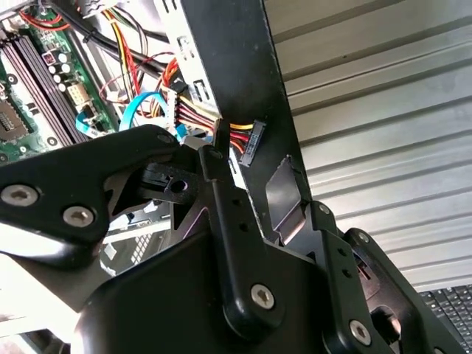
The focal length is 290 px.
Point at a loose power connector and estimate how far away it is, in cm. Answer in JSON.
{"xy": [250, 142], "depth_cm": 14.4}
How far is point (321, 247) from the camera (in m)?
0.096
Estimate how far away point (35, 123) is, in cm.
33.0
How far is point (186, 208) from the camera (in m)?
0.112
